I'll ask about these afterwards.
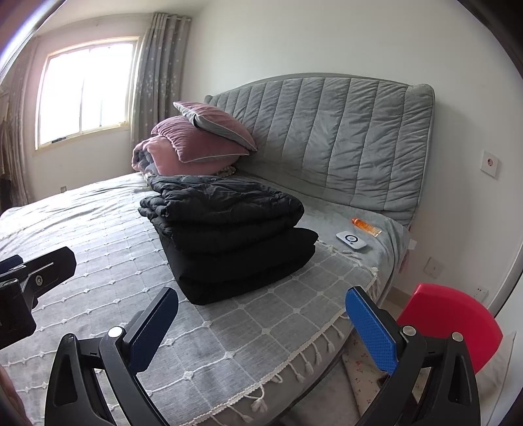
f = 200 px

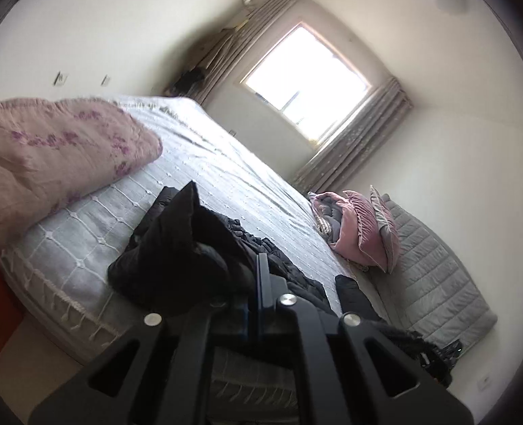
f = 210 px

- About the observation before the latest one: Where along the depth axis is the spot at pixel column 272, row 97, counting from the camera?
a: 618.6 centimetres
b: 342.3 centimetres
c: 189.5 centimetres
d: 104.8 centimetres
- d
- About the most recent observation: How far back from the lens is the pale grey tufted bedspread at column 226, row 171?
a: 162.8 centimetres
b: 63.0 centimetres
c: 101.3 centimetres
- c
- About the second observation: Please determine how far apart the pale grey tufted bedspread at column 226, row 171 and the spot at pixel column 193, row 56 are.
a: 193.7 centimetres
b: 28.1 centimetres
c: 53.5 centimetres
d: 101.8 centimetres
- a
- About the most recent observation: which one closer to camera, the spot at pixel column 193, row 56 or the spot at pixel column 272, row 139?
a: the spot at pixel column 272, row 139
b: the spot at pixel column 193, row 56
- b
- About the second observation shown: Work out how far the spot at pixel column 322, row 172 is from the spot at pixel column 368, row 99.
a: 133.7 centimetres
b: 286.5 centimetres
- a
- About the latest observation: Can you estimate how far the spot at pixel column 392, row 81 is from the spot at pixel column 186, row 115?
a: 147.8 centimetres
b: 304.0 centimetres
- b
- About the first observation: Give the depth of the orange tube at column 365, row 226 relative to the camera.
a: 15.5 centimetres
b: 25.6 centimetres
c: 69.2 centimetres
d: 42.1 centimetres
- c
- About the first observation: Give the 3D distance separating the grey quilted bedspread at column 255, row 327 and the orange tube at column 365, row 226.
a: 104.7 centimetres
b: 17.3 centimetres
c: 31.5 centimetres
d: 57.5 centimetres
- d
